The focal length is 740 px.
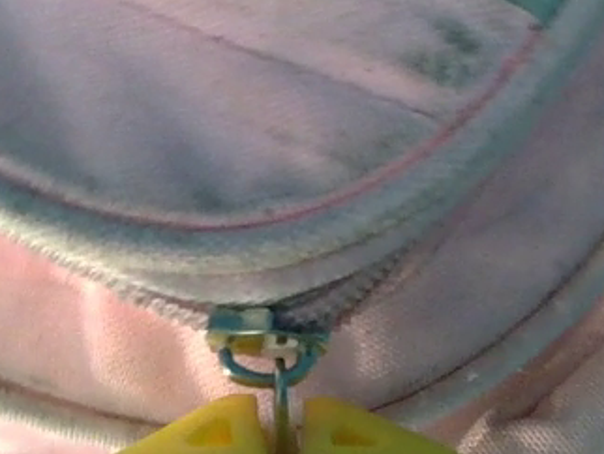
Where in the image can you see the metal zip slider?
[265, 338]

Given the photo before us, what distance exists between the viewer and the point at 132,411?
0.11 metres

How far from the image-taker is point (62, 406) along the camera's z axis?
113mm

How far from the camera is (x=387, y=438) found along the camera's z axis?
0.08m

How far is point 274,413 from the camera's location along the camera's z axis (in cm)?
8.8
